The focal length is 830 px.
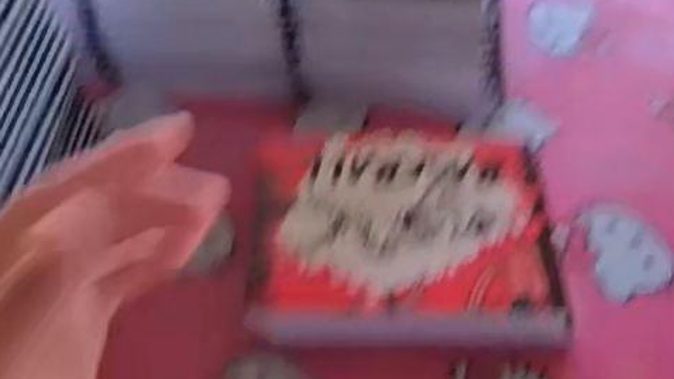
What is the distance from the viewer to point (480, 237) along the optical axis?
55.5 cm

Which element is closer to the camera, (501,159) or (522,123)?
(501,159)

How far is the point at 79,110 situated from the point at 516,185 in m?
0.334

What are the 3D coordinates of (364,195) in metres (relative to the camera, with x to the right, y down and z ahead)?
(0.019, 0.004, 0.576)

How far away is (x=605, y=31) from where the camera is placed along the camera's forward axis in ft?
2.526

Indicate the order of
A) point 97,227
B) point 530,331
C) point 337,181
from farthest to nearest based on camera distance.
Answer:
1. point 337,181
2. point 530,331
3. point 97,227

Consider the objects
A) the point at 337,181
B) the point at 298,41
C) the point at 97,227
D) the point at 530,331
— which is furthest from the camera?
the point at 298,41

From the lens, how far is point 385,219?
0.565 m

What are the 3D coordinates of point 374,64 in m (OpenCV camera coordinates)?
(0.030, -0.100, 0.657)

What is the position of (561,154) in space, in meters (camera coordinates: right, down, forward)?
(0.182, -0.029, 0.673)

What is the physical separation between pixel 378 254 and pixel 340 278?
0.104ft

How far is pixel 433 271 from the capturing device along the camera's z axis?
21.23 inches

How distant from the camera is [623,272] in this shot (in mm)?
601

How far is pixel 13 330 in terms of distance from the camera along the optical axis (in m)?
0.219

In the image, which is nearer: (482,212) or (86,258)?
(86,258)

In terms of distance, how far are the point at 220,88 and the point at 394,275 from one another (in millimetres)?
286

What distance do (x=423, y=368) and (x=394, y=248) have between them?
0.081 metres

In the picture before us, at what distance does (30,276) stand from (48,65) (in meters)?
0.391

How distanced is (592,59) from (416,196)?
27.2cm

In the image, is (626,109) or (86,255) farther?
(626,109)

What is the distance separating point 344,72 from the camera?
66.5 centimetres

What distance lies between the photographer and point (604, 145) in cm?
68.1

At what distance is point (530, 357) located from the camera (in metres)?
0.560
